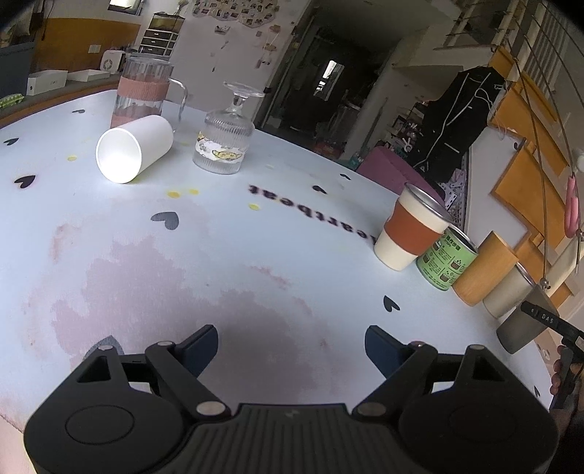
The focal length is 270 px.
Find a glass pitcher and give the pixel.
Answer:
(143,91)

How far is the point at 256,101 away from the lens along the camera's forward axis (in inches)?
94.26

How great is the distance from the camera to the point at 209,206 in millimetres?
279

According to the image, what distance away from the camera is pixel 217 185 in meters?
0.320

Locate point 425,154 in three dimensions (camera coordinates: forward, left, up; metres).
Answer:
(1.094, -0.628, 0.527)

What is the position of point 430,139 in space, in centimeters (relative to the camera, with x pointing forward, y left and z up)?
(106.4, -65.1, 59.5)

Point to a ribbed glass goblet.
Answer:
(226, 140)

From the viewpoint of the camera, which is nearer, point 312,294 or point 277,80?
point 312,294

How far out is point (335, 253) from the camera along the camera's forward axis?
0.317 metres

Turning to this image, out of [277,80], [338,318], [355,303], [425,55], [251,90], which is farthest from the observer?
[277,80]

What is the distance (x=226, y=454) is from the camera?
0.043m

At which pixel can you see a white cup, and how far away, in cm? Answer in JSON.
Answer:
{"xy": [133, 147], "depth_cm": 22.0}

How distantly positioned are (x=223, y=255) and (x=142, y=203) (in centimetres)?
10.3

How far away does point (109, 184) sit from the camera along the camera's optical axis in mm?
235

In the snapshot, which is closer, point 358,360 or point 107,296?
point 107,296

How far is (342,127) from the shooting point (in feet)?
10.547

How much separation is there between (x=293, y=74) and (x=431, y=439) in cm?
455.1

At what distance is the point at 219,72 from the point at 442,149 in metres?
2.308

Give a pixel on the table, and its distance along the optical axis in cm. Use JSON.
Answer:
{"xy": [255, 255], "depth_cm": 25.3}

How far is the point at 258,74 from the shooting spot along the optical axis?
7.137ft

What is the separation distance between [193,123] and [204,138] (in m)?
0.211
